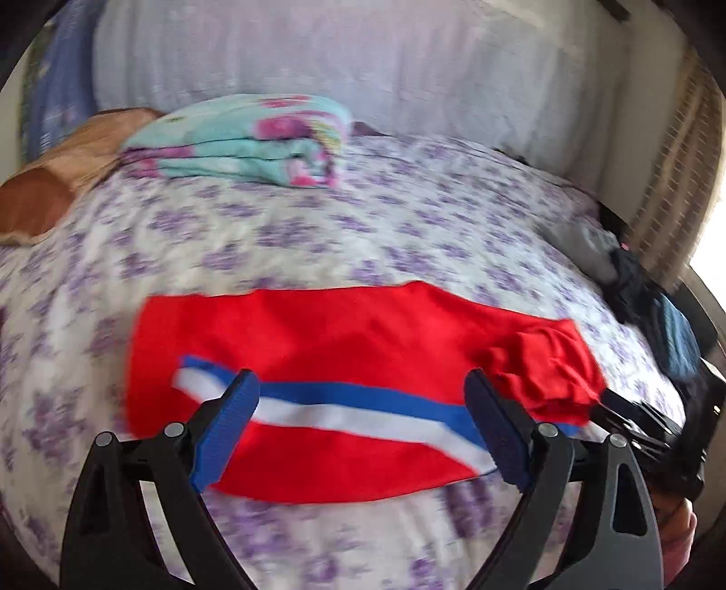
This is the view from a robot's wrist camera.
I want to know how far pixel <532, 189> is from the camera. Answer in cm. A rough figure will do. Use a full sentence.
The distance between the lens and pixel <532, 189> is 73 centimeters.
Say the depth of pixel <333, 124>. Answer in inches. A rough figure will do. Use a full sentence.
From where the picture was taken, pixel <333, 124> is about 18 inches away.
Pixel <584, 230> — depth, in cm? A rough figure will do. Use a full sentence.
Seen from the camera, pixel <584, 230> lies at a depth of 56 centimeters.
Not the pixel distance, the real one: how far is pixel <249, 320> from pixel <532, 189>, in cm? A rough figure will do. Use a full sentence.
As the crow flies, pixel <249, 320> to pixel <532, 189> is 91 centimeters.
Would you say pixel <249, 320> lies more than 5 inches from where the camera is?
yes
